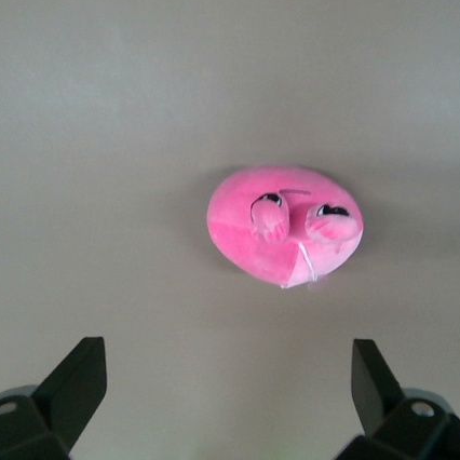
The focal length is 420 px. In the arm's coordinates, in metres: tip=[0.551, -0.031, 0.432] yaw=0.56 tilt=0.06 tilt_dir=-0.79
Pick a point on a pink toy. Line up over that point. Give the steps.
Pink toy: at (312, 221)
Where the gripper would land: (242, 219)
Offset right in the image ~ 0.076 m
Offset up in the image ~ -0.001 m
Image right, in the arm's axes = (cos(yaw), sin(yaw)) = (cos(0.56), sin(0.56)) = (0.847, 0.531)
Image up, in the arm's axes = (-sin(yaw), cos(yaw)) = (-0.531, 0.847)
Move = offset right * image right + offset up * image up = 0.076 * (0.847, 0.531) + (-0.001) * (-0.531, 0.847) = (0.065, 0.040) m
Goal = tip + move = (0.551, -0.031) + (0.065, 0.040) = (0.616, 0.009) m
Length of the move = sqrt(0.065**2 + 0.040**2) = 0.076 m
Already lined up (within 0.02 m)? 0.076 >= 0.02, so no
